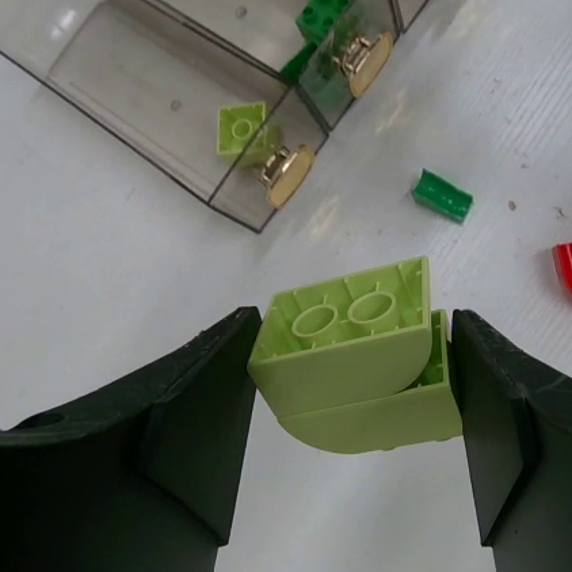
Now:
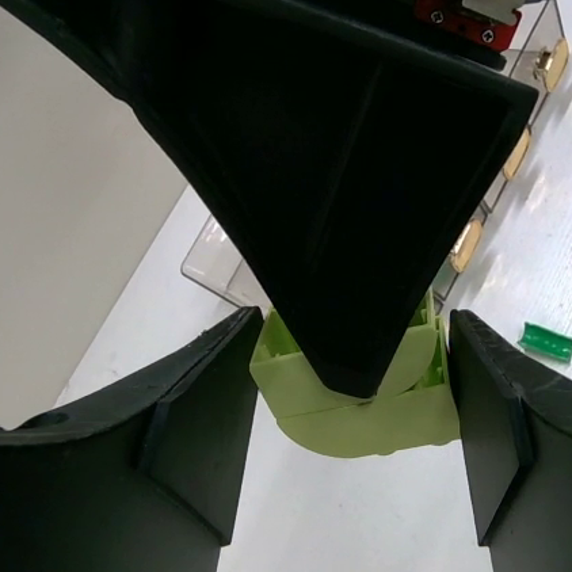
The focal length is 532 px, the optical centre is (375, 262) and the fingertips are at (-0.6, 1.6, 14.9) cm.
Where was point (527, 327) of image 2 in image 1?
[424, 175]
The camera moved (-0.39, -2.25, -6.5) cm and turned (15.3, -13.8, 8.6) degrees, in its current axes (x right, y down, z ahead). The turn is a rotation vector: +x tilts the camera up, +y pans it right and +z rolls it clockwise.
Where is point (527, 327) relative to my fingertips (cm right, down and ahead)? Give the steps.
Same point in image 1: (424, 175)
Lens distortion: small
Without the rotation = (424, 175) rotated by (-15.3, 13.8, -8.6) degrees = (554, 301)
Shift in x = 554 - 527 = 27 px
Pixels from centre = 554 - 375 = 179 px
Depth = (focal length * move right - pixels from centre * move ahead) / shift = (532 * (-0.39) - 179 * (-6.5)) / 27 = (-207.48 - (-1163.5)) / 27 = 956.02 / 27 = 35.4 cm
Right of the camera = (x - centre x) * depth / focal length = (527 - 375) * 35.4 / 532 = 10.1 cm
Down from the camera = (y - centre y) * depth / focal length = (327 - 262) * 35.4 / 532 = 4.3 cm
From the fingertips = (right, down, depth) - fingertips = (10.1, 4.3, 35.4) - (-0.6, 1.6, 14.9) = (10.7, 2.7, 20.5) cm
Between the fingers? no
